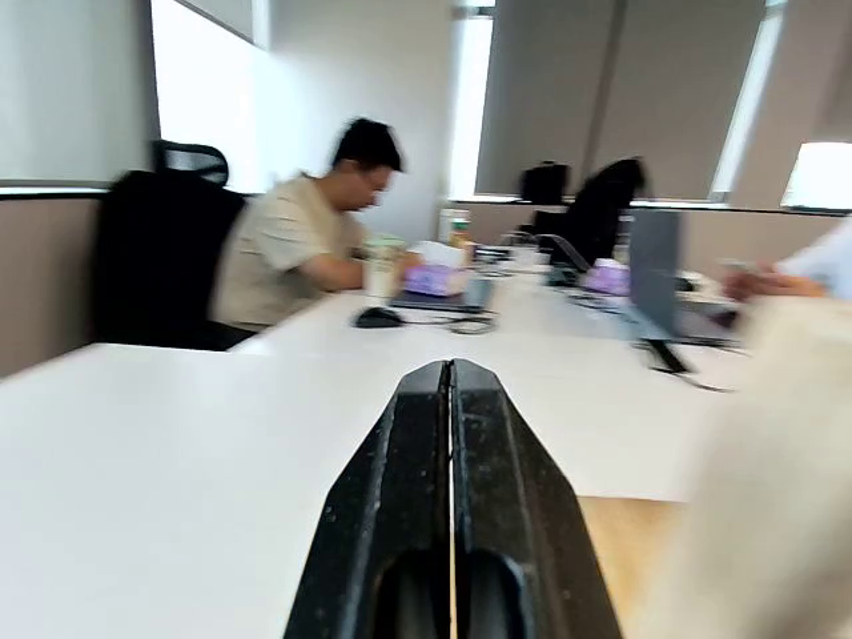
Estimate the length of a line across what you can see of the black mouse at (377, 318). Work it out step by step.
True size ≈ 8.7 cm
Edges: (356, 318), (401, 318)
Size in pixels = 401 − 356 = 45 px
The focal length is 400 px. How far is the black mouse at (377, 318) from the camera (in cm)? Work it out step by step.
Distance = focal length × true size ÷ size in pixels = 400 × 8.7 ÷ 45 = 77.3 cm
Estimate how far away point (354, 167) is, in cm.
112.9
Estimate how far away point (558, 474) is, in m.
0.064
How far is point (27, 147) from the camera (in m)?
1.127
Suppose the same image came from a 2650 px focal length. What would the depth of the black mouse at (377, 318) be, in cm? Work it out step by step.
Distance = focal length × true size ÷ size in pixels = 2650 × 8.7 ÷ 45 = 512.3 cm
